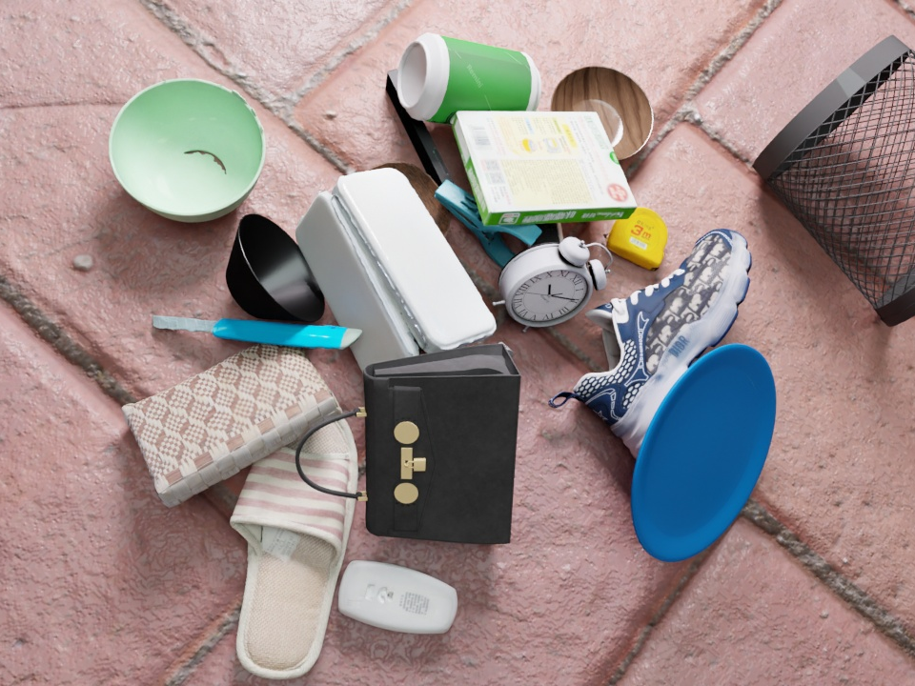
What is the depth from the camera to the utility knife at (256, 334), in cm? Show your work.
Edges: (152, 325), (356, 339)
Physical span across the line of sight ≈ 20.2 cm
Span in the image = √((356 − 152)² + (339 − 325)²) = 204 px
Focal length ≈ 870 px
Distance = focal length × physical span / span in the image = 870 × 20.2 / 204 = 86.1 cm
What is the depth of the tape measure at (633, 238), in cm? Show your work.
Edges: (611, 227), (664, 253)
Physical span across the line of sight ≈ 6.5 cm
Span in the image = √((664 − 611)² + (253 − 227)²) = 59 px
Distance = focal length × physical span / span in the image = 870 × 6.5 / 59 = 95.8 cm
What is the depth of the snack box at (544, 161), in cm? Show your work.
Edges: (464, 168), (620, 165)
Physical span across the line of sight ≈ 16.1 cm
Span in the image = √((620 − 464)² + (168 − 165)²) = 156 px
Distance = focal length × physical span / span in the image = 870 × 16.1 / 156 = 89.8 cm
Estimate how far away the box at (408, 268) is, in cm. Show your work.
Edges: (344, 175), (435, 352)
Physical span across the line of sight ≈ 20.1 cm
Span in the image = √((435 − 344)² + (352 − 175)²) = 199 px
Distance = focal length × physical span / span in the image = 870 × 20.1 / 199 = 87.9 cm
